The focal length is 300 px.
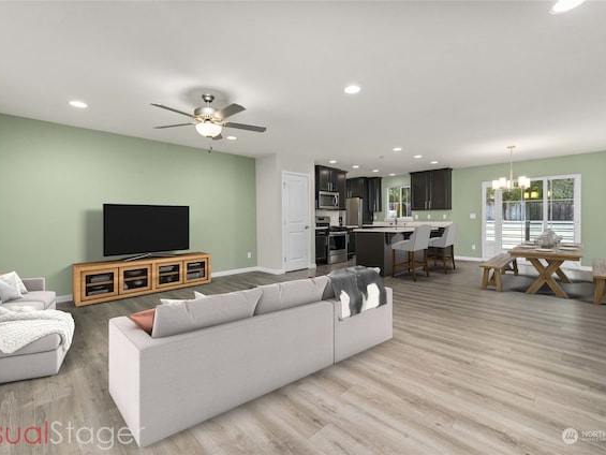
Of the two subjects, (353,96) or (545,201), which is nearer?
(353,96)

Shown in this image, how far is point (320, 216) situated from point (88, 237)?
16.2ft

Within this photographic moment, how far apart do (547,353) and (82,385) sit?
372 cm

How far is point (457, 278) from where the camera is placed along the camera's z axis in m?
5.87

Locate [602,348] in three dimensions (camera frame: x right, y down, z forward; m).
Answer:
(2.66, 1.08, 2.76)

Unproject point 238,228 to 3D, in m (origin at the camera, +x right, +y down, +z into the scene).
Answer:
(-1.40, 0.01, 6.58)

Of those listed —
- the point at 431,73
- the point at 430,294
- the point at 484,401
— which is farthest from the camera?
the point at 430,294

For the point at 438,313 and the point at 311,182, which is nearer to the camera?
the point at 438,313

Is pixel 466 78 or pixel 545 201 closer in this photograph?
pixel 466 78

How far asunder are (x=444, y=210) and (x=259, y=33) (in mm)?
7758

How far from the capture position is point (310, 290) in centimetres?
234

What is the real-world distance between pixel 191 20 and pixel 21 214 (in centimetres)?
381

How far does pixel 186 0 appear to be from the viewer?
188 cm

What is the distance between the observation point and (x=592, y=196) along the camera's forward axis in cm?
658

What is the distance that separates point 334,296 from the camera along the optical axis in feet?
8.27

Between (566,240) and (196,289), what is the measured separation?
315 inches

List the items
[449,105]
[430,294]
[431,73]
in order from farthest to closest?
1. [430,294]
2. [449,105]
3. [431,73]

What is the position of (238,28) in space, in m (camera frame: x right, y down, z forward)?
(-0.46, -1.41, 2.16)

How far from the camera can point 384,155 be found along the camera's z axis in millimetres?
6546

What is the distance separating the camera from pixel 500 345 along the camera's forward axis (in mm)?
2845

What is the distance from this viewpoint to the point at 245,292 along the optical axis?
79.6 inches

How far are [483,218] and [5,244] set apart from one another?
373 inches

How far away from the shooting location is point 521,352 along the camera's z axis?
106 inches
